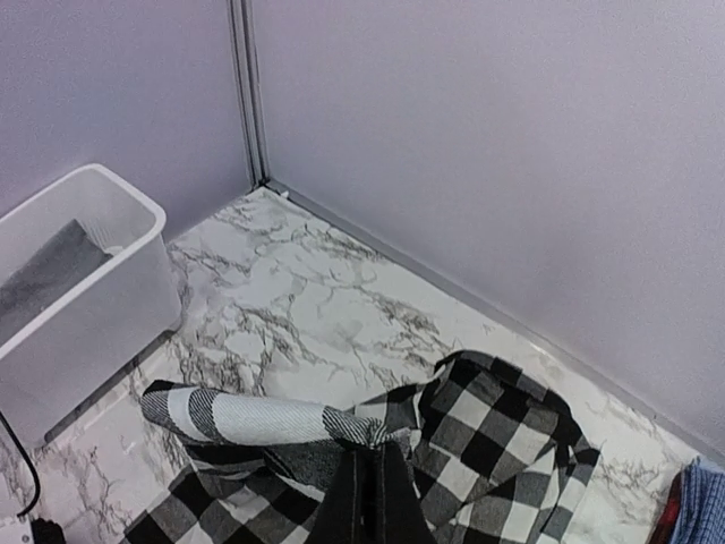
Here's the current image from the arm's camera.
1. Depth of point (553, 334) from the viewer in m? Leave out the unit.
0.48
2. Which of the two, point (207, 248) or point (676, 419), is further from the camera?
point (207, 248)
3. Guess how far point (202, 35) is from the lens. (Unit: m) Leave out the unit.
0.53
